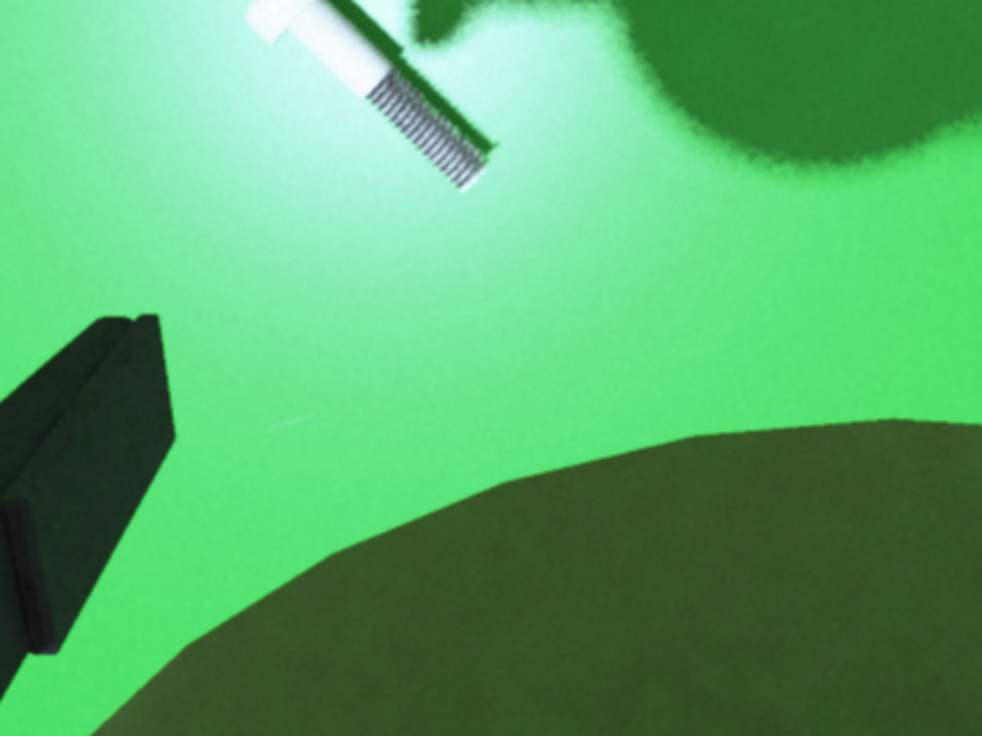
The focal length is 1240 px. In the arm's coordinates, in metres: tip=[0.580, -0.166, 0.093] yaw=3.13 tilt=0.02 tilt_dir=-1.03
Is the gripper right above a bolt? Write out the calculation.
Bolt: pixel (361, 67)
Spot straight below the gripper: (620, 101)
Error right in the image ≈ -0.042 m
Error up in the image ≈ 0.009 m
Image right, in the arm's axes = (cos(yaw), sin(yaw)) = (cos(3.13), sin(3.13)) = (-1.000, 0.012)
Image up, in the arm's axes = (-sin(yaw), cos(yaw)) = (-0.012, -1.000)
Move = error right × image right + error up × image up = -0.042 × (-1.000, 0.012) + 0.009 × (-0.012, -1.000) = (0.042, -0.010) m
Target = tip + move = (0.580, -0.166) + (0.042, -0.010) = (0.622, -0.176) m
Distance to move = √(0.042² + (-0.010)²) = 0.043 m
Lined up (within 0.02 m)? 0.043 ≥ 0.02, so no
